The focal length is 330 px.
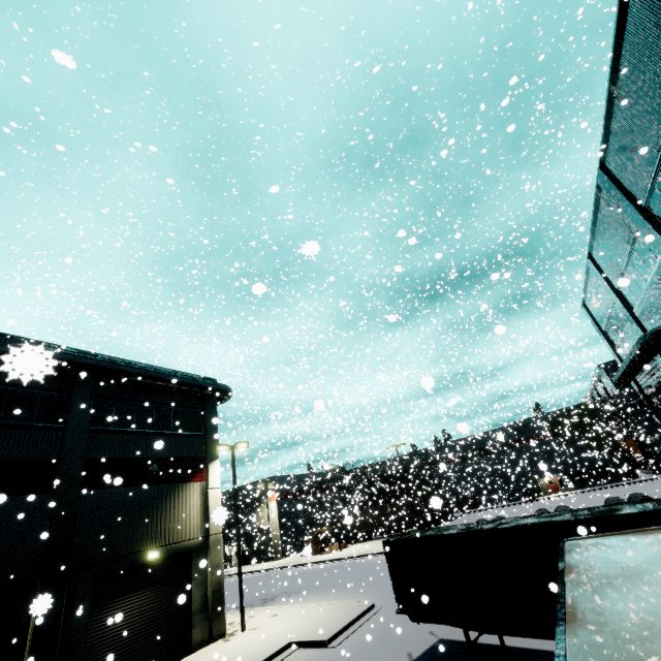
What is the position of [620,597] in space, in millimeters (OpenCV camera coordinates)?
(2457, 2264, 2803)

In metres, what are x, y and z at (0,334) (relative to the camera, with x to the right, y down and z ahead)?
(-15.29, 0.17, 15.31)

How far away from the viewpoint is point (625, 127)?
11.3m

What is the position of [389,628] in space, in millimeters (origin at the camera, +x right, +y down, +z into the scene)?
(2645, 13270, 14719)

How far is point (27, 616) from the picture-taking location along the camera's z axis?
12.6m

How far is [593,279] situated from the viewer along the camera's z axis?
71.3 ft

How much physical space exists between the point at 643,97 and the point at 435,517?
49.9 meters

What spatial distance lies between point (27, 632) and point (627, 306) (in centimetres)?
3111

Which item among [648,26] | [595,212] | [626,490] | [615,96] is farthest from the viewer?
[626,490]

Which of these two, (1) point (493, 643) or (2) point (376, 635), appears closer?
(1) point (493, 643)

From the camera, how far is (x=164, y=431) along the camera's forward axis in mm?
20062

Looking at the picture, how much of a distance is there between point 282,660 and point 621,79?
2474 cm

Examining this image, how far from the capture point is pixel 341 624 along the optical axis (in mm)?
15633

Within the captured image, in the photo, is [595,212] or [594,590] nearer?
[594,590]

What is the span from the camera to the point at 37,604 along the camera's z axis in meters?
1.71

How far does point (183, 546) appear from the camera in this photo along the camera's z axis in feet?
59.7

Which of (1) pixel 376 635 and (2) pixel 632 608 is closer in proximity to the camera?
(2) pixel 632 608

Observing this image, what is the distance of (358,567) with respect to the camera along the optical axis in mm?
29781

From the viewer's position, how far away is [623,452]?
155 ft

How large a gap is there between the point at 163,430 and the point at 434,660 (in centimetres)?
1715

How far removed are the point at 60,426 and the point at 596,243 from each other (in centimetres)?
2947

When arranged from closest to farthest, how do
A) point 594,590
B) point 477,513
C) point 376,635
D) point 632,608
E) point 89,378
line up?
point 632,608 → point 594,590 → point 376,635 → point 89,378 → point 477,513

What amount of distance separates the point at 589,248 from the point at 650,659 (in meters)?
22.5
